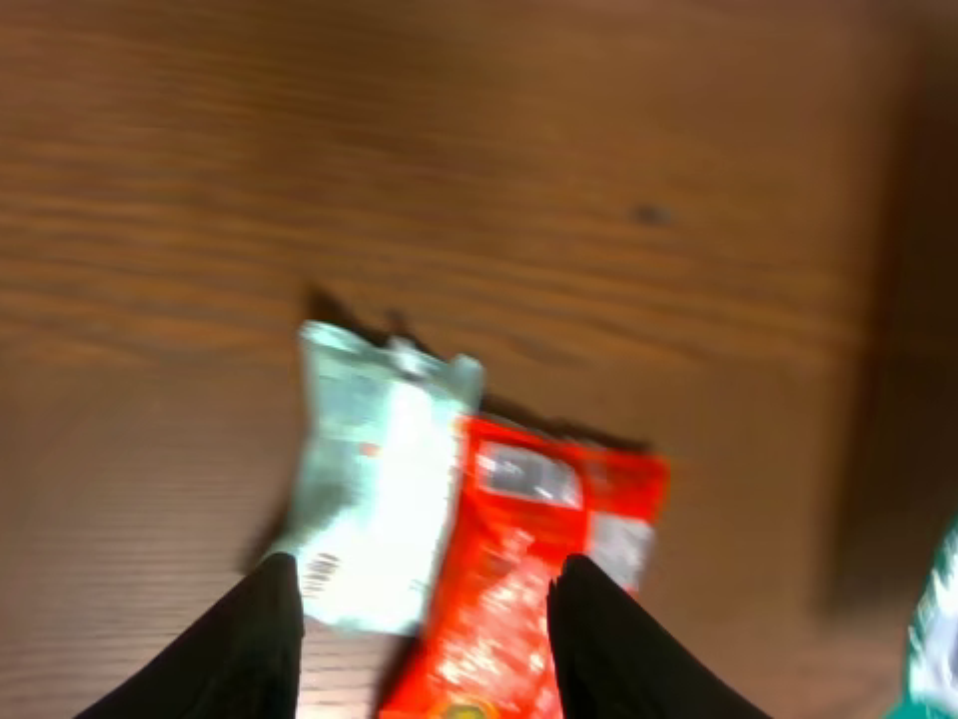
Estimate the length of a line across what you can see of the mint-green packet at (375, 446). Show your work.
Real span ≈ 13.1 cm
Edge pixels: (341, 628), (396, 337)
Span in pixels = √((396 − 341)² + (628 − 337)²) = 296 px
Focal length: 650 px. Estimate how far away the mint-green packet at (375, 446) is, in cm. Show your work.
Distance = focal length × real span / span in pixels = 650 × 13.1 / 296 = 28.8 cm
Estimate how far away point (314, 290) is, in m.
0.296
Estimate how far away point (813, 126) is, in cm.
35.8
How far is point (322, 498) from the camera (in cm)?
27.6
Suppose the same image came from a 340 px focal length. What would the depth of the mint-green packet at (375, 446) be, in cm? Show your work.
Distance = focal length × real span / span in pixels = 340 × 13.1 / 296 = 15.0 cm
